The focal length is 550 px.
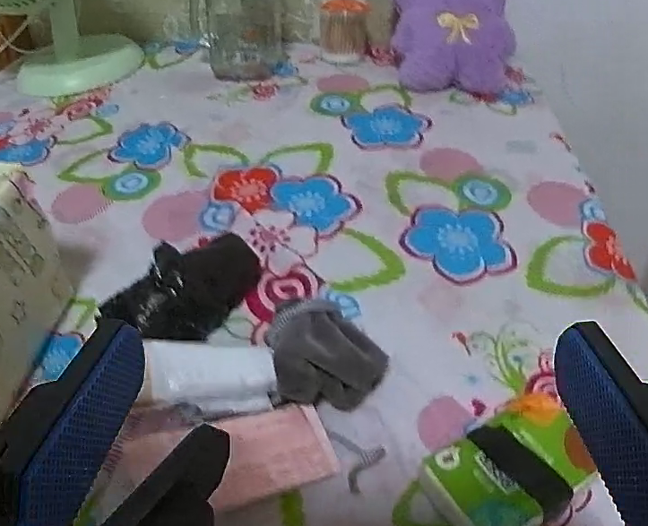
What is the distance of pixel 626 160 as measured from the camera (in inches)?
29.73

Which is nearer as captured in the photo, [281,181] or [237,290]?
[237,290]

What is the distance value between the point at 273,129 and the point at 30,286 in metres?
0.287

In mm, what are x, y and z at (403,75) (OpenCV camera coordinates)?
(86, -201, 568)

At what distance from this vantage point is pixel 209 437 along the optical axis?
4.78 inches

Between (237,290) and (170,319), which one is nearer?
(170,319)

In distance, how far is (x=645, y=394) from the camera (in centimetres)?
8.4

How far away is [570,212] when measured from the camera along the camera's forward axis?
398 mm

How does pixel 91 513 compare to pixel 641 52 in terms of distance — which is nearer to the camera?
pixel 91 513

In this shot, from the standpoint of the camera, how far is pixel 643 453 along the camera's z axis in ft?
0.248

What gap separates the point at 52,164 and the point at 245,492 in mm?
367

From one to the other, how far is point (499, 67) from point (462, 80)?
0.146 ft

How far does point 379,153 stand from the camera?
0.465 meters

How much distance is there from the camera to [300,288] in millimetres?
341

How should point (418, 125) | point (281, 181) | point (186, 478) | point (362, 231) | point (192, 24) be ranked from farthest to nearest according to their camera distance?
point (192, 24), point (418, 125), point (281, 181), point (362, 231), point (186, 478)

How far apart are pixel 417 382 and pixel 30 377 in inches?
8.46

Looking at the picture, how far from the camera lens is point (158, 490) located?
10.2 cm

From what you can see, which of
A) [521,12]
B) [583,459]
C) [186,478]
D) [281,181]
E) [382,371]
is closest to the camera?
[186,478]

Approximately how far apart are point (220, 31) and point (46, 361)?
40.4cm

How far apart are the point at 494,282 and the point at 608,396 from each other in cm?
26.0

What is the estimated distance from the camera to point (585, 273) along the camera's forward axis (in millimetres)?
346

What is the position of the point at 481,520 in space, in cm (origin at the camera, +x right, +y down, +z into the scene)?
(6.2, 10.7, 20.2)

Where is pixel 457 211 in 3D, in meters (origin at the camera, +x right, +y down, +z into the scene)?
(0.099, -0.037, 0.401)
